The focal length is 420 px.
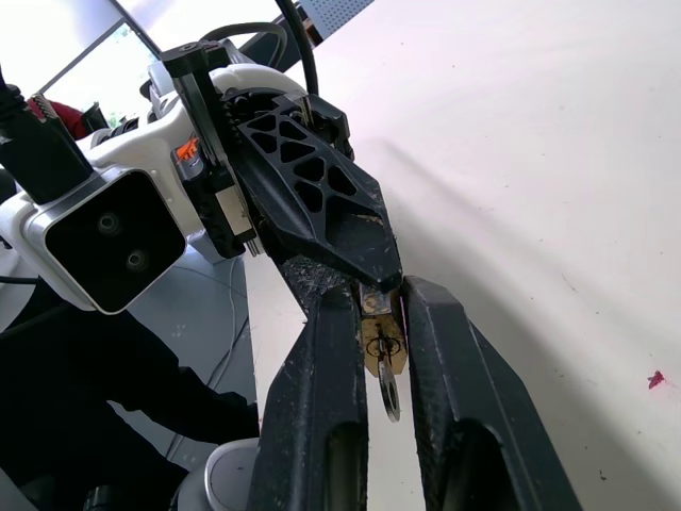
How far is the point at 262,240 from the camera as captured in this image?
13.2 cm

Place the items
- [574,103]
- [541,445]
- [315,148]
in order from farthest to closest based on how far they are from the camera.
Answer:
1. [574,103]
2. [315,148]
3. [541,445]

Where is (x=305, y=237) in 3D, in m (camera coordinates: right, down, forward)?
(-0.006, -0.004, 0.087)

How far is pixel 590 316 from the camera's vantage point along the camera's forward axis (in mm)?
155

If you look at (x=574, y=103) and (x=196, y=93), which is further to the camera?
(x=574, y=103)

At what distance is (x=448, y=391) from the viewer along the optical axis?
61mm

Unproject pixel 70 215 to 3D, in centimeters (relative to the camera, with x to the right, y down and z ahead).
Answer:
(-7.4, -1.1, 11.4)

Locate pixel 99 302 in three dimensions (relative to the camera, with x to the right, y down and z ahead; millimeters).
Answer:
(-73, 15, 127)

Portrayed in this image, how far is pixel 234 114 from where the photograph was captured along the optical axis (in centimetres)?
12.3

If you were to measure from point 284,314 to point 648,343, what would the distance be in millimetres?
184

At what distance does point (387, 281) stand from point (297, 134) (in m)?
0.05

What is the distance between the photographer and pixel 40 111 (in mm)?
106

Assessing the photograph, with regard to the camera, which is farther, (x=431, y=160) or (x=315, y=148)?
(x=431, y=160)

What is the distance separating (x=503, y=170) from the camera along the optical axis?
0.23 metres

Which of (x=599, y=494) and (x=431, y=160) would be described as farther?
(x=431, y=160)

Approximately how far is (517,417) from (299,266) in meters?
0.07

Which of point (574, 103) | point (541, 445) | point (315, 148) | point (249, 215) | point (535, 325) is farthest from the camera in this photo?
point (574, 103)

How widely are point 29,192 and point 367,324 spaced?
0.10m

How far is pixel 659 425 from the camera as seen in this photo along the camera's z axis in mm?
124

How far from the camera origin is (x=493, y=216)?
0.701 feet

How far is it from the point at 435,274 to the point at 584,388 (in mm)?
87

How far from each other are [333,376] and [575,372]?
4.79 inches

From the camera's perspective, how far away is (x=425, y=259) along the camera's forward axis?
0.22 meters
